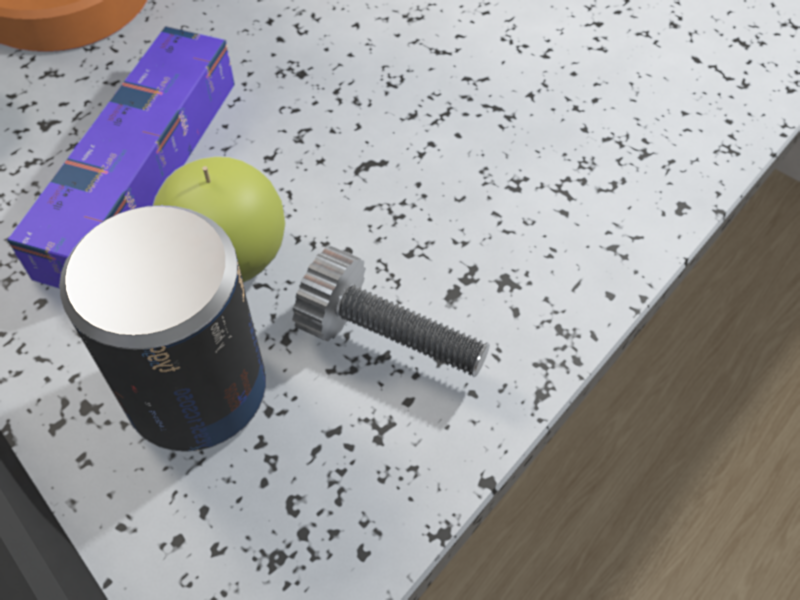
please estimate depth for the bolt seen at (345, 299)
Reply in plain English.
From the viewpoint of this photo, the bolt seen at (345, 299) is 44.5 centimetres away.
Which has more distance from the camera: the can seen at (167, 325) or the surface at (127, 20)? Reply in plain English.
Of the surface at (127, 20) and the can seen at (167, 325), the one sitting further away is the surface at (127, 20).
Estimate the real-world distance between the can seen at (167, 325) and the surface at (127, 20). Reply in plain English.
A string stretched from the can seen at (167, 325) to the surface at (127, 20) would measure 35.0 centimetres.
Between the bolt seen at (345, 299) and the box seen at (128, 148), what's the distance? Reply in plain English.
The actual distance between the bolt seen at (345, 299) and the box seen at (128, 148) is close to 16.3 centimetres.
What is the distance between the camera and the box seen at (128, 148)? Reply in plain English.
The range from the camera to the box seen at (128, 148) is 49.4 centimetres.
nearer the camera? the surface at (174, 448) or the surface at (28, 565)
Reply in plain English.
Of the surface at (174, 448) and the surface at (28, 565), the camera is closer to the surface at (28, 565).
